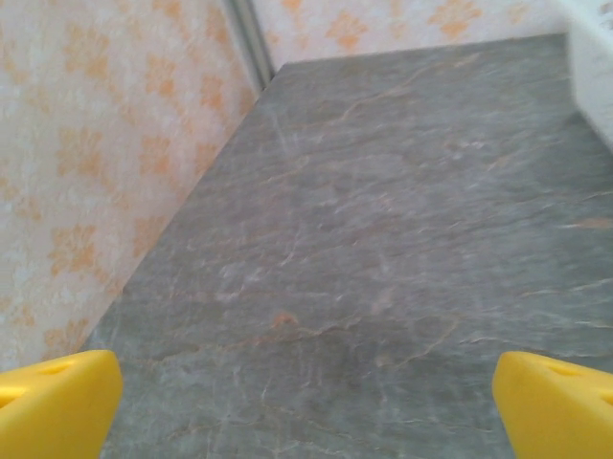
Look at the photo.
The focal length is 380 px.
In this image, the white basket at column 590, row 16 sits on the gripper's right.
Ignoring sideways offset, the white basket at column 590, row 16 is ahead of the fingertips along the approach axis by 23.2 centimeters.
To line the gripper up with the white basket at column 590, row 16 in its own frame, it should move 19.5 centimeters right and 9.2 centimeters up.
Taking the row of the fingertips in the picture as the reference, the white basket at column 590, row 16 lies above it.
